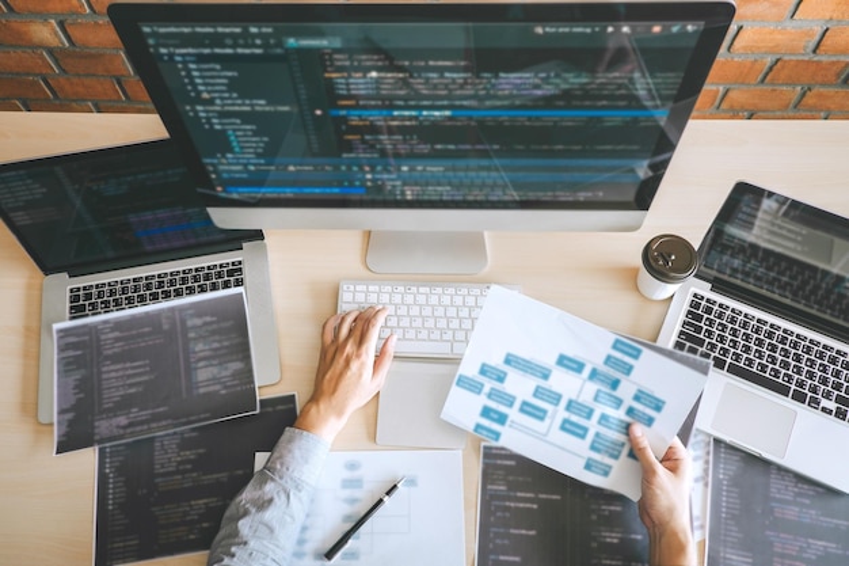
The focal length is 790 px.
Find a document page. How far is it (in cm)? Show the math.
Position in the image: (567, 390)
Endpoints: (464, 357), (678, 428)
Size in the image = √((678 - 464)² + (428 - 357)²) = 225 px
True size ≈ 31.0 cm
Distance = focal length × true size / size in the image = 790 × 31.0 / 225 = 108.8 cm
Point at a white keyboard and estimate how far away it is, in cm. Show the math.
Position in the image: (421, 312)
Endpoints: (339, 299), (474, 322)
Size in the image = √((474 - 339)² + (322 - 299)²) = 137 px
True size ≈ 20.3 cm
Distance = focal length × true size / size in the image = 790 × 20.3 / 137 = 117.1 cm
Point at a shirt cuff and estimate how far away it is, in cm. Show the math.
Position in the image: (299, 456)
Endpoints: (265, 466), (330, 447)
Size in the image = √((330 - 265)² + (466 - 447)²) = 68 px
True size ≈ 9.2 cm
Distance = focal length × true size / size in the image = 790 × 9.2 / 68 = 106.9 cm
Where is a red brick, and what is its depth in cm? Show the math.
Position in the image: (773, 40)
Endpoints: (731, 44), (815, 38)
Size in the image = √((815 - 731)² + (44 - 38)²) = 84 px
True size ≈ 17.5 cm
Distance = focal length × true size / size in the image = 790 × 17.5 / 84 = 164.6 cm
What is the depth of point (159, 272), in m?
1.205
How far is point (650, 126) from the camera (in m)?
0.970
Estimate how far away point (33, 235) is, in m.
1.138
